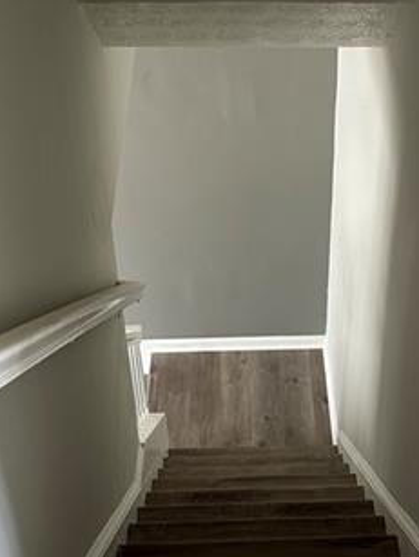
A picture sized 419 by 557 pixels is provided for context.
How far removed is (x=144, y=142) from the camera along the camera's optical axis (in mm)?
5362

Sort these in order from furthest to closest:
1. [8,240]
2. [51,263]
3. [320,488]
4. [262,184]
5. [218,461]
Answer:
1. [262,184]
2. [218,461]
3. [320,488]
4. [51,263]
5. [8,240]

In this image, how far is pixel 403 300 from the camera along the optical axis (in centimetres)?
272

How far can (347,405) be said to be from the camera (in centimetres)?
454

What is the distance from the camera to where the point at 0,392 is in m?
1.65

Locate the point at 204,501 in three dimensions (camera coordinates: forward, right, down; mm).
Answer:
(3622, -23, 951)

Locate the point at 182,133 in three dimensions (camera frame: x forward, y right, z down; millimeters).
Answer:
(5299, -150, -856)

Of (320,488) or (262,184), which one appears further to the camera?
(262,184)

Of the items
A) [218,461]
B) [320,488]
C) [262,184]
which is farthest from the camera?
[262,184]

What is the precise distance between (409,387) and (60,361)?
3.64 feet

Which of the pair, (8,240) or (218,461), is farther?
(218,461)

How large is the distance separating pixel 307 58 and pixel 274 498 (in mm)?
2495

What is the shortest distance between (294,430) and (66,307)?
3.63m

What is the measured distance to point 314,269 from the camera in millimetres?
5970

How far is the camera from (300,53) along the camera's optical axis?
485cm

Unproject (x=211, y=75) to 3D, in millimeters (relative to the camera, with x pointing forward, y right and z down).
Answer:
(4999, 23, -1132)

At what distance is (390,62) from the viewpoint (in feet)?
9.50

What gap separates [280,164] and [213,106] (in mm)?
594

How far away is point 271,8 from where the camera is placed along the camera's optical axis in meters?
2.66

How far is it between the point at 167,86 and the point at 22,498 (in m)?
3.63

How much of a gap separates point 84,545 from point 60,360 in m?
0.56

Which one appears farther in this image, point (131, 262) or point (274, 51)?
point (131, 262)

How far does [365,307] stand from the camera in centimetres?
373
